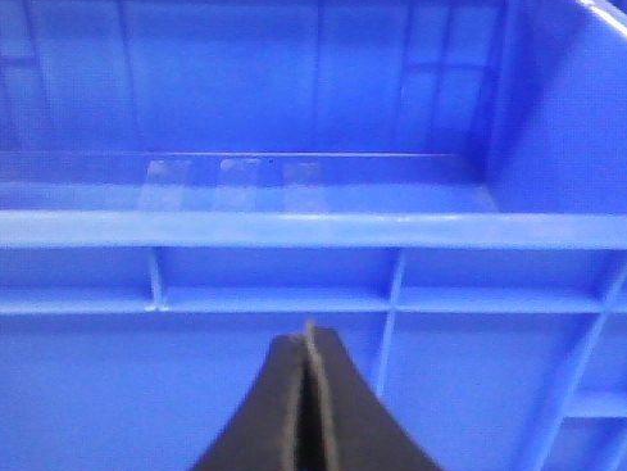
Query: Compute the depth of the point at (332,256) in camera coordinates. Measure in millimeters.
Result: 171
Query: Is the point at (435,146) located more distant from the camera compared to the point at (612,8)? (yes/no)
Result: Yes.
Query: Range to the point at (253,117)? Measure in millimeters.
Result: 460
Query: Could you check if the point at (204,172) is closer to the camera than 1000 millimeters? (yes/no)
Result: Yes.
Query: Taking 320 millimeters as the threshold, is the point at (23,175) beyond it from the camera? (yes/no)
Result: Yes.
